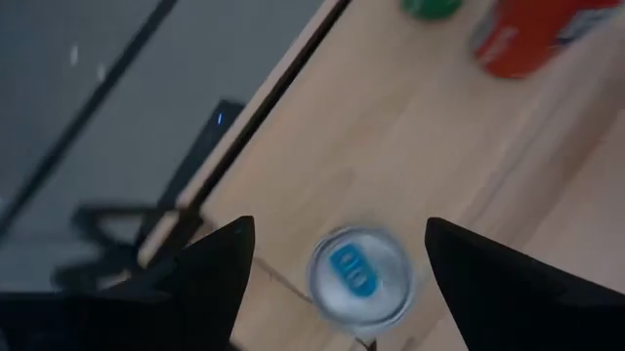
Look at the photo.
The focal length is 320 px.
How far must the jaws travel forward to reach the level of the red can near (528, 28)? 14 centimetres
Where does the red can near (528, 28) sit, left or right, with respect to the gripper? right
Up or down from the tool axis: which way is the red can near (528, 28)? up
